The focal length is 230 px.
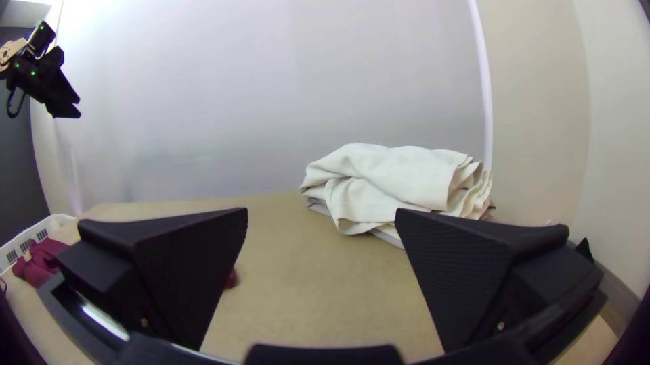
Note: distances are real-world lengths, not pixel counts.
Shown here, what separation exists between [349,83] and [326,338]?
1.876 ft

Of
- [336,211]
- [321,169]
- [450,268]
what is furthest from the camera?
[321,169]

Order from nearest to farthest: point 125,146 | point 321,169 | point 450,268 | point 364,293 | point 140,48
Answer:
point 450,268, point 364,293, point 321,169, point 140,48, point 125,146

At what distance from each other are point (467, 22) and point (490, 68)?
0.168m

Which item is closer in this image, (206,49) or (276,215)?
(276,215)

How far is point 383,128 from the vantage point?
63.3 centimetres

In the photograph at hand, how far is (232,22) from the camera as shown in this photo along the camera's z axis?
1.795 feet

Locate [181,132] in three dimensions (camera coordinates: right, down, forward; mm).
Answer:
(-446, -69, 618)

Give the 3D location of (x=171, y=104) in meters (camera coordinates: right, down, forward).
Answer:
(-0.477, -0.157, 0.595)

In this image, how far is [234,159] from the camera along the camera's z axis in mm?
642

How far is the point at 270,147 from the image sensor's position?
2.089 feet

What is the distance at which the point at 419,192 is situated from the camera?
0.843ft

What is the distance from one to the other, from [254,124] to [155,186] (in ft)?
1.473

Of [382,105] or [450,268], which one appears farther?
[382,105]

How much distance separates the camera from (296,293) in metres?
0.236

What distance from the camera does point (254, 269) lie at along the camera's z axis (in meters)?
0.286

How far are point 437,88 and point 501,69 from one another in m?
0.253

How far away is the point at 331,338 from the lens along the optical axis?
0.554 feet

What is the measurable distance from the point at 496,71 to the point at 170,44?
3.401 ft

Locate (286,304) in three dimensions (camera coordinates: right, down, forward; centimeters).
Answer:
(-4.4, 16.8, 22.0)

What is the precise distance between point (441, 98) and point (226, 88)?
2.040 feet

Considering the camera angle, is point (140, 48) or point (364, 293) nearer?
point (364, 293)

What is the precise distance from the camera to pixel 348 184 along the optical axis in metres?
0.358
